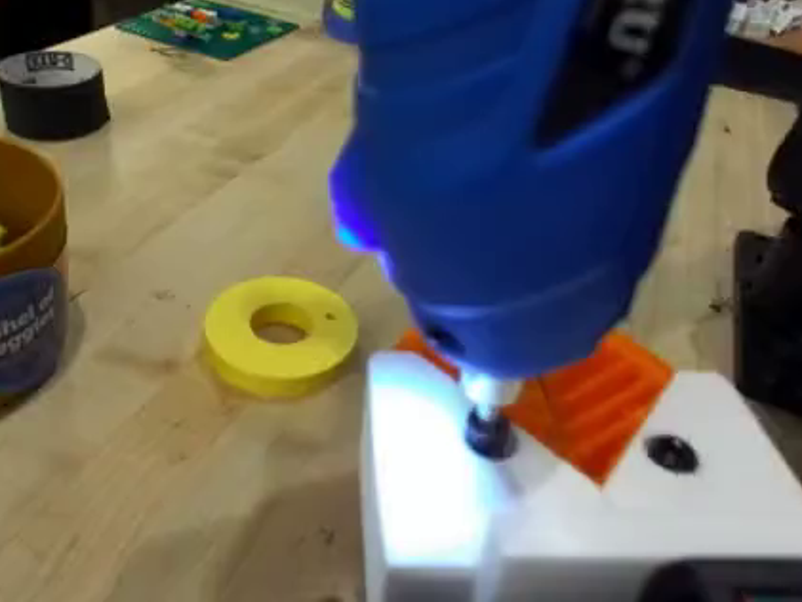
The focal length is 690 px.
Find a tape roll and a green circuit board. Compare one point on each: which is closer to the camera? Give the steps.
Tape roll: pixel (54, 92), depth ~ 56.4 cm
Green circuit board: pixel (206, 25), depth ~ 85.5 cm
Depths: 56.4 < 85.5
Answer: tape roll
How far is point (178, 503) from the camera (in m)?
0.32
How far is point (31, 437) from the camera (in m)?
0.34
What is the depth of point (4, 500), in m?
0.31
